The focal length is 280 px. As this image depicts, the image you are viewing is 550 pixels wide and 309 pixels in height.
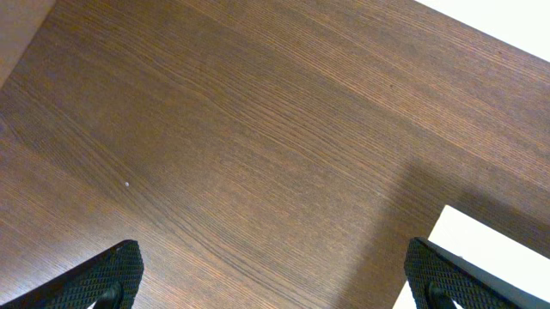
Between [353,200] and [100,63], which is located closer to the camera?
[353,200]

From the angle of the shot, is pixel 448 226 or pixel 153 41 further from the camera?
pixel 153 41

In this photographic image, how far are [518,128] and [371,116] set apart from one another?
179 mm

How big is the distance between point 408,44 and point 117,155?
41.1cm

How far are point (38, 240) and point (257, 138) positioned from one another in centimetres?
31.8

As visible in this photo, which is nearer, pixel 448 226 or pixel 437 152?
pixel 448 226

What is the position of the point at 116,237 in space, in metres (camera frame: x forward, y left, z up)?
(0.357, 0.206, -0.106)

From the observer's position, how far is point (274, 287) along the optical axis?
338mm

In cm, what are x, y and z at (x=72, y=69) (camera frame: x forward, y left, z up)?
(38.7, 28.6, 12.1)

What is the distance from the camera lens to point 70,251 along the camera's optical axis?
358mm

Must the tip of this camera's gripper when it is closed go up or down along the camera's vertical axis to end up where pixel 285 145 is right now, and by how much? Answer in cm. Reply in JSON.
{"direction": "up", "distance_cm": 4.6}

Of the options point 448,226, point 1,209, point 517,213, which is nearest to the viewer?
point 448,226

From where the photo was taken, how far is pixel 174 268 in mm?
348

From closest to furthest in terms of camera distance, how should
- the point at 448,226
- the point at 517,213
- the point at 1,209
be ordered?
the point at 448,226 → the point at 517,213 → the point at 1,209

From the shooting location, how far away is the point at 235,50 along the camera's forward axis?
0.375 m

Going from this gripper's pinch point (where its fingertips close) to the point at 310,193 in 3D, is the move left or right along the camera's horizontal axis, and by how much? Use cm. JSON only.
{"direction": "right", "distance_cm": 4.3}

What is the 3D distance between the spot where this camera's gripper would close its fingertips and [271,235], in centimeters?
25.8

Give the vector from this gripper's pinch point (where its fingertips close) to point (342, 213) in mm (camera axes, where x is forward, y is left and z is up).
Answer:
(248, -82, -38)

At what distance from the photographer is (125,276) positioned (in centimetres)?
8.5

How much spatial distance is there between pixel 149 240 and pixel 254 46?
0.944ft

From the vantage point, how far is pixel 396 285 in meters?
0.329

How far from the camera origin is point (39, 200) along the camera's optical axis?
36.8cm

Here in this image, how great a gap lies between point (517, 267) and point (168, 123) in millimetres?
432

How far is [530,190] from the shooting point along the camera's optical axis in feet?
1.088

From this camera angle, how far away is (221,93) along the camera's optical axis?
14.55 inches

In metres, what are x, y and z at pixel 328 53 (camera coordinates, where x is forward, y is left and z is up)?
(0.367, -0.069, 0.134)

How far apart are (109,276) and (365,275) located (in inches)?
12.51
